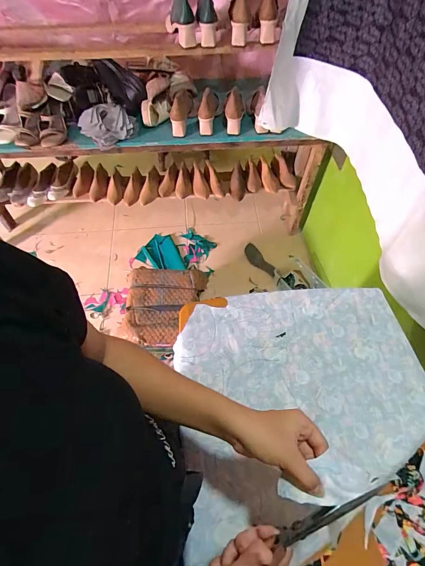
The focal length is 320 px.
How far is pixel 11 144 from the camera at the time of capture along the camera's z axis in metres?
1.193

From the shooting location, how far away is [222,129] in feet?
4.085

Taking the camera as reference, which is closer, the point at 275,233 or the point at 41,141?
the point at 41,141

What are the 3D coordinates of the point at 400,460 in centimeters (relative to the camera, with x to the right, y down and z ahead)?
(31.6, 29.9, 53.7)

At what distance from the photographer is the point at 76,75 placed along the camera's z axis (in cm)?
122.7

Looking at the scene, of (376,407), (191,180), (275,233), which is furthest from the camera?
(275,233)

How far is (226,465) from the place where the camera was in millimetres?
536

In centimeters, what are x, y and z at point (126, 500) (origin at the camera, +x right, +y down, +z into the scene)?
(-10.0, 25.3, 37.1)

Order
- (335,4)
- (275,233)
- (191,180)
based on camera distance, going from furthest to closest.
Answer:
(275,233) → (191,180) → (335,4)

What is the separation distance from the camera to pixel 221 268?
162.0 centimetres

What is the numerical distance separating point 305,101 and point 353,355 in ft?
3.346

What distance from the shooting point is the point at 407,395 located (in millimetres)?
608

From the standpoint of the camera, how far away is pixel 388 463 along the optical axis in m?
0.535

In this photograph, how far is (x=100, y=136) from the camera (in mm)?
1150

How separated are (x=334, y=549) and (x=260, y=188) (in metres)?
1.434

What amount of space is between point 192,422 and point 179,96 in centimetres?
113.8

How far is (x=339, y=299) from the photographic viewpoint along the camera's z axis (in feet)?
2.364

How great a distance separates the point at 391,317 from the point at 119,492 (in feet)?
2.035

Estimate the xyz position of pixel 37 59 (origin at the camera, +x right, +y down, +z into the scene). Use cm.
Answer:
(-63.7, -81.5, 116.4)

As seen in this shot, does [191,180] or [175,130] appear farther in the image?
[191,180]

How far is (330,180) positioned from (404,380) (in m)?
1.018

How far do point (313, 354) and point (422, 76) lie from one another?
0.749m
